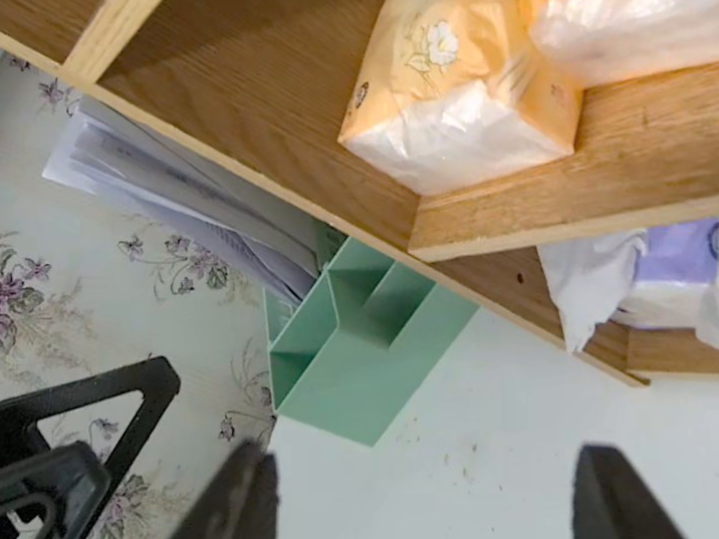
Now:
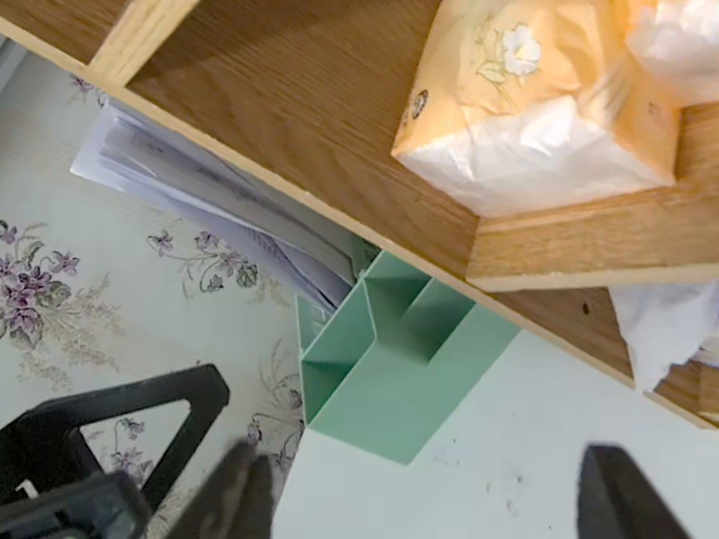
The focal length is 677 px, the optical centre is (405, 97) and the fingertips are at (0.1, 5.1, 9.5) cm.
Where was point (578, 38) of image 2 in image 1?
[488, 31]
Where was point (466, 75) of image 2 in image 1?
[398, 67]
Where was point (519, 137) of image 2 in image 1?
[441, 117]
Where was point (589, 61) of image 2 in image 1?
[497, 50]
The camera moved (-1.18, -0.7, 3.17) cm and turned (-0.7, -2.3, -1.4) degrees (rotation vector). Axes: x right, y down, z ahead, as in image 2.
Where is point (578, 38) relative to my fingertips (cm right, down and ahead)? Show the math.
In image 1: (488, 31)
Lens distortion: small
With the camera's turn undone = (488, 31) rotated by (0.7, 2.3, 1.4) degrees = (518, 25)
Parallax in x = 518 - 578 = -60 px
Pixels from centre = 518 - 405 = 113 px
Depth = (focal length * move right - pixels from centre * move ahead) / parallax = (677 * (-1.18) - 113 * 3.17) / (-60) = (-798.86 - 358.21) / (-60) = -1157.07 / (-60) = 19.3 cm
Right of the camera = (x - centre x) * depth / focal length = (578 - 405) * 19.3 / 677 = 4.9 cm
Down from the camera = (y - centre y) * depth / focal length = (38 - 97) * 19.3 / 677 = -1.7 cm
Offset = (right, down, depth) - fingertips = (4.9, -1.7, 19.3) - (0.1, 5.1, 9.5) = (4.8, -6.8, 9.8) cm
Is that point where the fingertips would close? no
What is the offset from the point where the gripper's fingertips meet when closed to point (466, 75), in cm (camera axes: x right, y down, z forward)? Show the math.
In image 1: (398, 67)
Lens distortion: small
With the camera's turn undone = (398, 67) rotated by (0.7, 2.3, 1.4) degrees = (426, 59)
Parallax in x = 426 - 466 = -40 px
Pixels from centre = 426 - 405 = 21 px
Depth = (focal length * move right - pixels from centre * move ahead) / parallax = (677 * (-1.18) - 21 * 3.17) / (-40) = (-798.86 - 66.57) / (-40) = -865.43 / (-40) = 21.6 cm
Right of the camera = (x - centre x) * depth / focal length = (466 - 405) * 21.6 / 677 = 1.9 cm
Down from the camera = (y - centre y) * depth / focal length = (75 - 97) * 21.6 / 677 = -0.7 cm
Offset = (right, down, depth) - fingertips = (1.9, -0.7, 21.6) - (0.1, 5.1, 9.5) = (1.8, -5.8, 12.1) cm
Is that point where the fingertips would close? no
